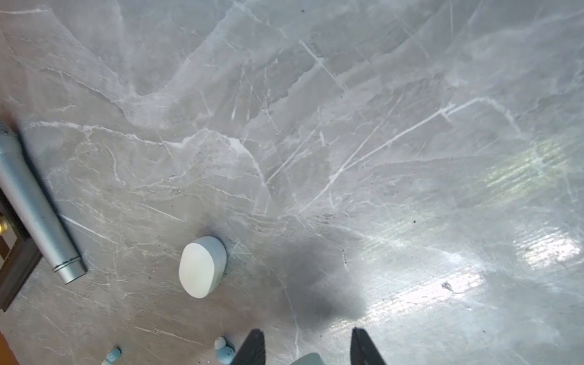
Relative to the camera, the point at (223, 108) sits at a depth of 0.250 m.
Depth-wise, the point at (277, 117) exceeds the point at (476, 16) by 0.070 m.
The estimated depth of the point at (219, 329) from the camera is 0.309 m.
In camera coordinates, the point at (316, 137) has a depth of 0.217 m.
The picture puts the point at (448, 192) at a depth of 0.183 m.
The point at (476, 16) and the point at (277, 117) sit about 0.149 m from each other.
